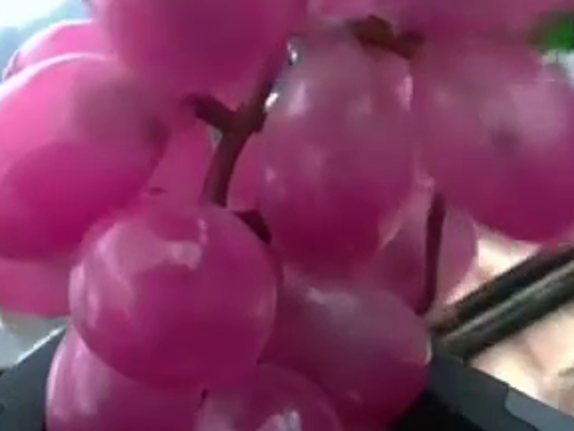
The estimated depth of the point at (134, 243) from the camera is 0.064m.
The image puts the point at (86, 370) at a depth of 0.067m.
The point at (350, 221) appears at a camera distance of 0.074m.
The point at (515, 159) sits 0.077m from the camera.
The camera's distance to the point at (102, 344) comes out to 0.065m.
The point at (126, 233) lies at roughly 0.065m from the camera.
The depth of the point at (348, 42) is 0.076m.
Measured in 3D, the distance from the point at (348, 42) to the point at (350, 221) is 0.020m.
